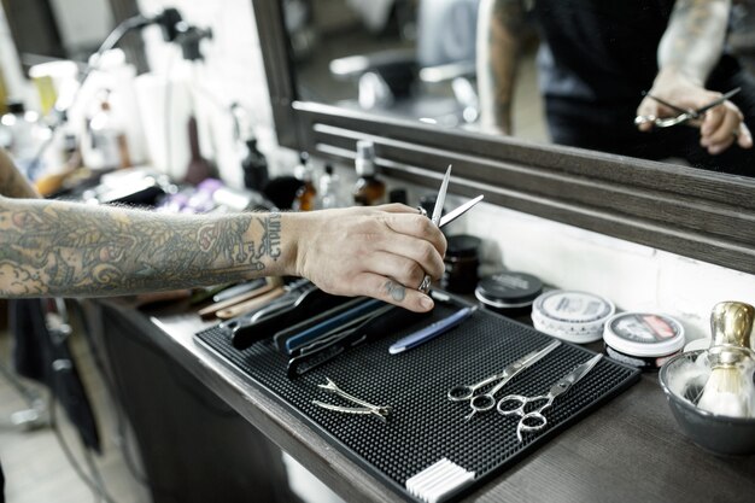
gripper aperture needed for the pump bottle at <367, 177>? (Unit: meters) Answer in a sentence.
I'd put it at 0.03 metres.
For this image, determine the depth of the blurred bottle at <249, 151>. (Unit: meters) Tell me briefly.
Depth: 1.67 metres.
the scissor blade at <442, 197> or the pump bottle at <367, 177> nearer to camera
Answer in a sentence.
The scissor blade is closest.
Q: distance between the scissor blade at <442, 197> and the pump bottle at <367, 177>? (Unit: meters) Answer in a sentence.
I'd say 0.31 metres.
